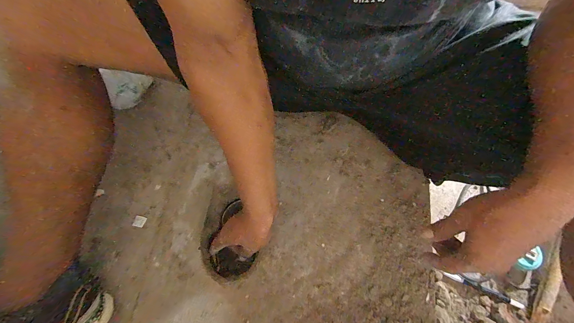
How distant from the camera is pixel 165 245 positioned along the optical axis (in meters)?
0.455

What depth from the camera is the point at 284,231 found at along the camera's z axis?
1.508 ft

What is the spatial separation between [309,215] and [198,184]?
0.731 feet

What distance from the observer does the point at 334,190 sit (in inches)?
18.88

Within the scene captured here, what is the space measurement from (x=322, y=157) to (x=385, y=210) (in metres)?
0.156

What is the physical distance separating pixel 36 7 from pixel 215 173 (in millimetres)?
329

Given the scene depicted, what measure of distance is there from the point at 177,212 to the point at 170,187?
0.053 m

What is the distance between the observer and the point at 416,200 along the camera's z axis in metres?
0.465

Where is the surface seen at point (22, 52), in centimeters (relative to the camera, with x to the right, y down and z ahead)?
(-32.6, -13.4, 30.7)

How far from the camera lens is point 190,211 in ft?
1.551

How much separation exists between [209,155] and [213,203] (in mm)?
97

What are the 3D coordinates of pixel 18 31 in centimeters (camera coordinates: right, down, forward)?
(-31.9, -15.4, 29.6)

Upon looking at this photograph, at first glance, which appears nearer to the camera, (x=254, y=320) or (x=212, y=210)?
(x=254, y=320)

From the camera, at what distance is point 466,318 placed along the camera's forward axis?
46.5 centimetres

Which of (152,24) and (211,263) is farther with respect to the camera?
(211,263)

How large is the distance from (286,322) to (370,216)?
0.232 meters

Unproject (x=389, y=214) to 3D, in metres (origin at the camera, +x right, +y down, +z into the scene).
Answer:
(0.190, 0.097, 0.461)

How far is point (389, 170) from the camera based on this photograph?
48.9cm

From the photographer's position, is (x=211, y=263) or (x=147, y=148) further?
(x=147, y=148)

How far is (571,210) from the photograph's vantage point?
0.797 feet

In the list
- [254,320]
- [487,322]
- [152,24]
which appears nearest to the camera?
[152,24]

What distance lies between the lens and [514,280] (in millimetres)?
485

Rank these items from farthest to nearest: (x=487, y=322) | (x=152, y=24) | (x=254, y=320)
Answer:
(x=487, y=322) → (x=254, y=320) → (x=152, y=24)
